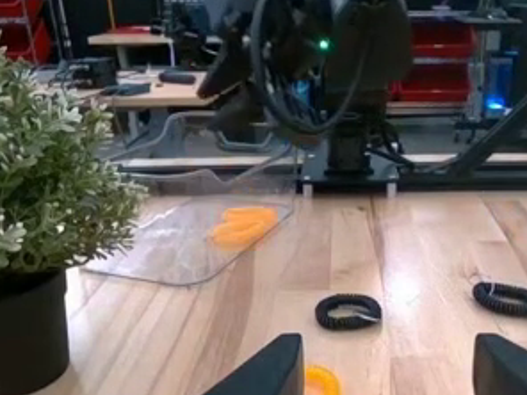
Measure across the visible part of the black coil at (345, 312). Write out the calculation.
Real size: about 5.4 cm
Edges: (316, 312), (381, 312)
Apparent size = 381 - 316 = 65 px
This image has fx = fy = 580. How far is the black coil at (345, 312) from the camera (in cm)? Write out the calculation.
Distance from the camera = focal length * real size / apparent size = 580 * 5.4 / 65 = 48.2 cm
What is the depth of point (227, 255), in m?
0.59
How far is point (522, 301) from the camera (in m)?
0.49
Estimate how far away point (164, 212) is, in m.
0.71
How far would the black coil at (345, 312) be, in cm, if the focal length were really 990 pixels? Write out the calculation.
Distance from the camera = focal length * real size / apparent size = 990 * 5.4 / 65 = 82.2 cm
